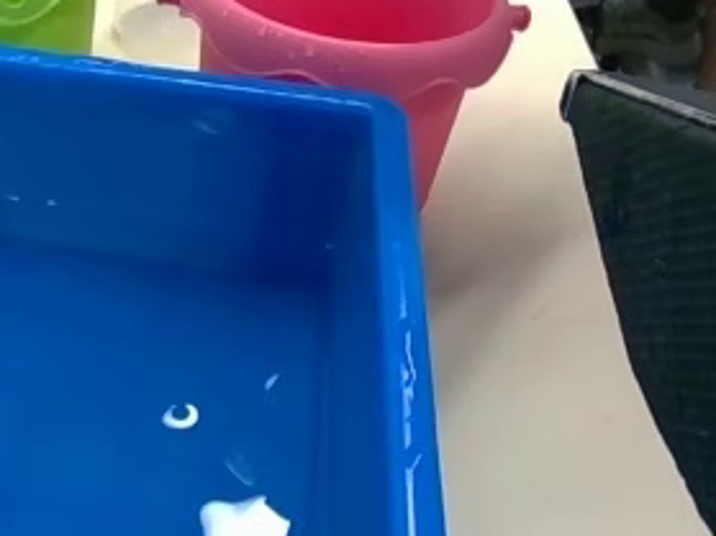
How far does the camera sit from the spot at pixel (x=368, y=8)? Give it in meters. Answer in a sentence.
The depth at the spot at pixel (x=368, y=8) is 0.352 m.
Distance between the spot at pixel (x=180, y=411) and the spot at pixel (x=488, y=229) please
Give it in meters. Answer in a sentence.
From the spot at pixel (x=180, y=411) to the spot at pixel (x=488, y=229) it is 0.156 m.
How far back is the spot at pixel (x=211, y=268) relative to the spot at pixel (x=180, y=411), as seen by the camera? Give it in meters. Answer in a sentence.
Taking the spot at pixel (x=180, y=411) as the reference, the spot at pixel (x=211, y=268) is farther away by 0.045 m.
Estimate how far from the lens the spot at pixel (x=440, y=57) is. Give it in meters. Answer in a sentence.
The z-distance from the camera to the spot at pixel (x=440, y=57) is 0.305 m.
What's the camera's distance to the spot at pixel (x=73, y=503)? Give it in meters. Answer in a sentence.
In camera coordinates, the spot at pixel (x=73, y=503) has a depth of 0.244 m.
